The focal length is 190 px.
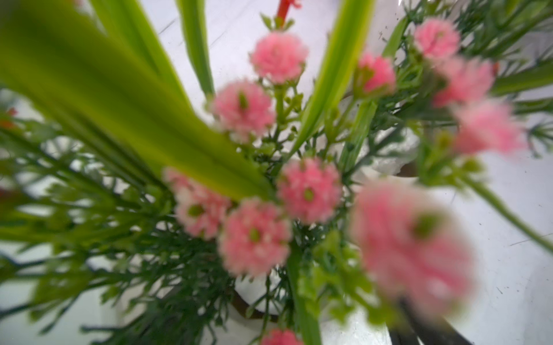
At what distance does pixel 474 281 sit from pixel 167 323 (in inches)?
8.14

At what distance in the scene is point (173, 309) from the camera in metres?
0.075

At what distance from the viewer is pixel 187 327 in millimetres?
83

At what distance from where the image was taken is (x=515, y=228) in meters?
0.162

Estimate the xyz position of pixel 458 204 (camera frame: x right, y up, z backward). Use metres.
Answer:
(0.152, -0.026, -0.172)

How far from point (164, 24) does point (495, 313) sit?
1.385 feet

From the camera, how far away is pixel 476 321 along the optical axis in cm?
14.3

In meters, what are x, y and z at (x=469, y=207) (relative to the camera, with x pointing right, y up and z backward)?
(0.162, -0.028, -0.171)

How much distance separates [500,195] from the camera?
176mm

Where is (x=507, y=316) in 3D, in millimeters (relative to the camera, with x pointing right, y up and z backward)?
(165, -100, -144)

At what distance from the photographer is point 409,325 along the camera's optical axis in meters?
0.072

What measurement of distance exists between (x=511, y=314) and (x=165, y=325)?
230 mm

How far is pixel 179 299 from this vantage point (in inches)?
3.05

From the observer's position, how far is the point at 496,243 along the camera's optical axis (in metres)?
0.162

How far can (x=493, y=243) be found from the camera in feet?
0.530
